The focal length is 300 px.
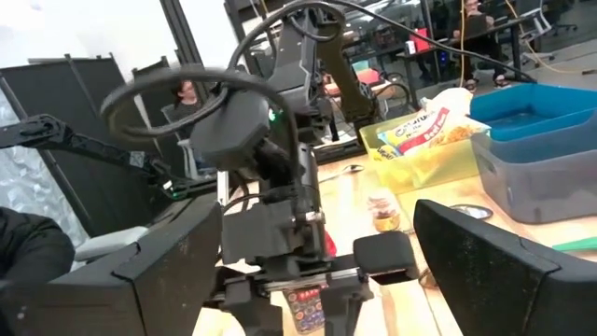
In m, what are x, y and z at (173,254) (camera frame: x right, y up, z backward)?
(-0.030, -0.021, -0.072)

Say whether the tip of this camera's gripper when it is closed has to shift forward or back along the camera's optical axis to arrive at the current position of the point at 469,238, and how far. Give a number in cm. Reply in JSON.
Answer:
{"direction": "back", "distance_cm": 3.1}

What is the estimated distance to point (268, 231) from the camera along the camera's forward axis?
0.624 ft

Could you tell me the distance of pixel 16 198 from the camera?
6.770 ft

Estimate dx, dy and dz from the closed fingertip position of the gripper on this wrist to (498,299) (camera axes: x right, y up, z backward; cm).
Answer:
(3.6, -1.2, 3.9)

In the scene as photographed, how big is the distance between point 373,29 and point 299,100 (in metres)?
4.024

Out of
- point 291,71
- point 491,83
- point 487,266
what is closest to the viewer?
point 487,266

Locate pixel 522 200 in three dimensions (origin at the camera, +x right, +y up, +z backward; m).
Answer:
(0.262, -0.039, -0.348)

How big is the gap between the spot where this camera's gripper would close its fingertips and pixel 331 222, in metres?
0.399

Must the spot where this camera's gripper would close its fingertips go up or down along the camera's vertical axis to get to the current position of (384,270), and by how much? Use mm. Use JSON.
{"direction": "down", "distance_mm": 49}

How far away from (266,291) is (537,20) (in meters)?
4.636

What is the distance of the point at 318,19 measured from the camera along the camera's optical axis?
0.445m

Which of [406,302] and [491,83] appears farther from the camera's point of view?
[491,83]

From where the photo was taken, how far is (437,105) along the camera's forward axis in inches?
20.12

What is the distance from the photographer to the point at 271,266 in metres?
0.222

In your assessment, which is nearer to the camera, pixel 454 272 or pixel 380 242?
pixel 454 272

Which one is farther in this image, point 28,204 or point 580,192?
point 28,204

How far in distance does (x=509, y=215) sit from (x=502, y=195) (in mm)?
25

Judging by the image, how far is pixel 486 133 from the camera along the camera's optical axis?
46.7 cm

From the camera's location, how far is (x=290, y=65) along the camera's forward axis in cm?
35.9

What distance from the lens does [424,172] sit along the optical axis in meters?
0.497

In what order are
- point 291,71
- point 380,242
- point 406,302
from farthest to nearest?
point 291,71 > point 406,302 > point 380,242

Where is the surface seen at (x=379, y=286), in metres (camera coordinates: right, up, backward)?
(0.092, -0.134, -0.339)

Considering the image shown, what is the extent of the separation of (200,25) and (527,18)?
3.824 metres

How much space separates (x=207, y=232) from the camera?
91 mm

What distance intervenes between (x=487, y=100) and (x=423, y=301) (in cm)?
54.8

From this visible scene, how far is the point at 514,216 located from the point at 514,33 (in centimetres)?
412.2
